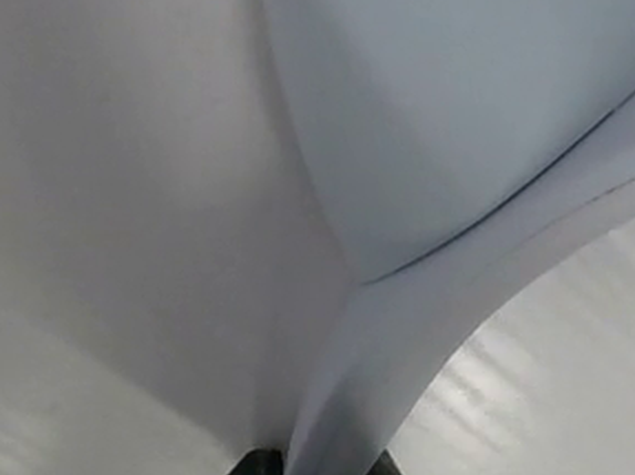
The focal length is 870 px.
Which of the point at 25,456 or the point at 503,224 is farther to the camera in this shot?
the point at 25,456

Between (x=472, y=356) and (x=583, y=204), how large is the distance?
36 millimetres

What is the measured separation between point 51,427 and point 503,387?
0.242 feet

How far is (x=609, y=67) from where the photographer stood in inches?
4.12

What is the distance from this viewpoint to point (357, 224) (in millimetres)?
118

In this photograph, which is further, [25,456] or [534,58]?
[25,456]

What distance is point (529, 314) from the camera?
12.7 cm

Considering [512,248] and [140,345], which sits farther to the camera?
[140,345]

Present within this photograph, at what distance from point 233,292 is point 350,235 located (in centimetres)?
2.0

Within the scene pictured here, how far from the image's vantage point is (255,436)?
0.14m

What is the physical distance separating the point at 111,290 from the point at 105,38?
36 millimetres

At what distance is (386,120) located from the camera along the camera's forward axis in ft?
0.36

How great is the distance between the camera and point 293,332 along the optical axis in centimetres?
13.0

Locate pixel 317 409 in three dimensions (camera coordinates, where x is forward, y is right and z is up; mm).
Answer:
(122, 0, -25)

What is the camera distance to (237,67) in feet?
0.36

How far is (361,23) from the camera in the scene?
0.342ft

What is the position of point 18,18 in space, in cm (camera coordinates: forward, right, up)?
(10.9, -3.6, 2.6)

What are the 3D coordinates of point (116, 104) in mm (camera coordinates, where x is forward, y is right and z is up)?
(114, -25, 16)

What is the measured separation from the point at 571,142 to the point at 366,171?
0.03 meters

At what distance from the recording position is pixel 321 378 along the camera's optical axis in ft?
0.42

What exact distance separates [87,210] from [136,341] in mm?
22
